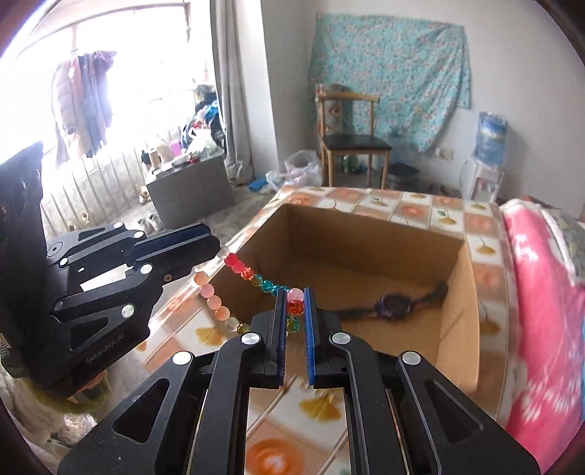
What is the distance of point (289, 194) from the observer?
24.69 inches

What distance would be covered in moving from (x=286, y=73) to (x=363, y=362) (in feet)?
6.003

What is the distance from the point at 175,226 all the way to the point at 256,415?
1.433 meters

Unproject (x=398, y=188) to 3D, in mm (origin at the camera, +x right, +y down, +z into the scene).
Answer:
(650, -341, 1356)

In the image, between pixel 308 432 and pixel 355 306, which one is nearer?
pixel 308 432

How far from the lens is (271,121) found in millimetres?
1426

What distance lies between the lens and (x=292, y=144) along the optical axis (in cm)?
169.7

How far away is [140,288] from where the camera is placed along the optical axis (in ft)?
0.290

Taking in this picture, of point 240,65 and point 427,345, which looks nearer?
point 427,345

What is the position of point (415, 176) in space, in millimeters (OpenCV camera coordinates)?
(770, -421, 1309)

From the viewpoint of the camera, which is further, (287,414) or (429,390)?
(287,414)

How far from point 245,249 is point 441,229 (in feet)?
1.347

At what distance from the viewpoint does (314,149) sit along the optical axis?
6.012 feet

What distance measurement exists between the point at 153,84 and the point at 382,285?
8.523 ft

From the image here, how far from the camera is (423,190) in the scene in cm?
150.4

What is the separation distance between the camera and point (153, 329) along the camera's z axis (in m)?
0.290

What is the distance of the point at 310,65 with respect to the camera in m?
1.480
